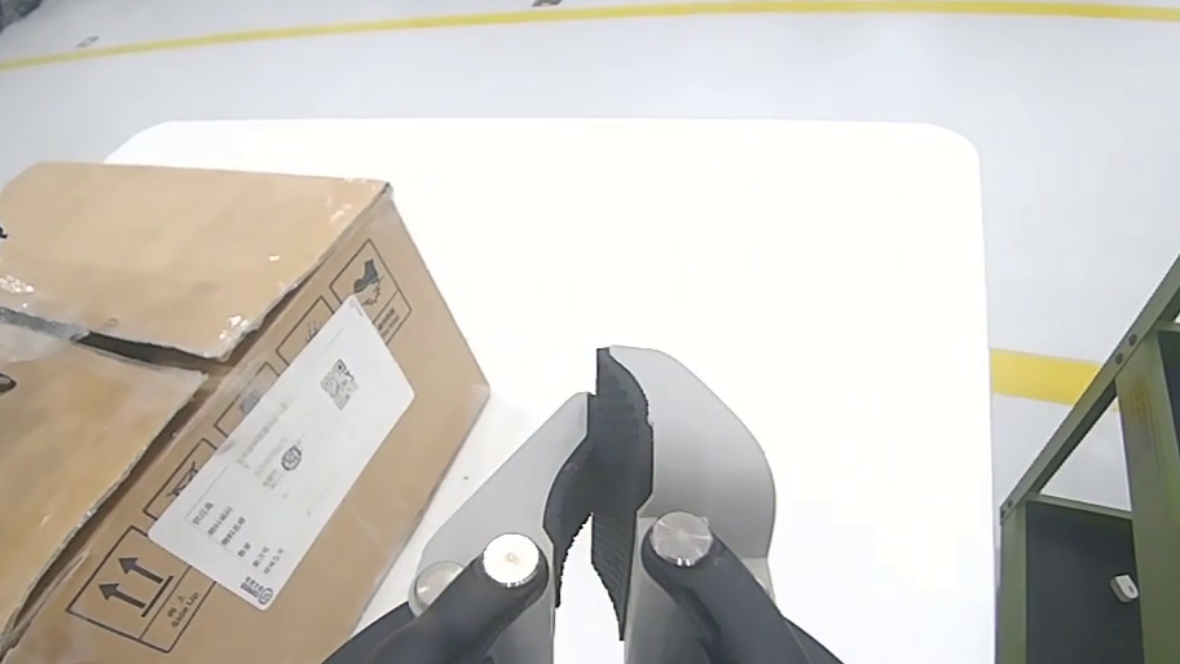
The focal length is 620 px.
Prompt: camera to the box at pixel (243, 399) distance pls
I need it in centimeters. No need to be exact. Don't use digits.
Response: twenty-five centimetres

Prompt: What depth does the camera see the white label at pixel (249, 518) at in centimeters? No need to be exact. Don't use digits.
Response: twenty-seven centimetres

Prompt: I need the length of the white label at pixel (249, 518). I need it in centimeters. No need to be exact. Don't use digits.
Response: thirteen centimetres

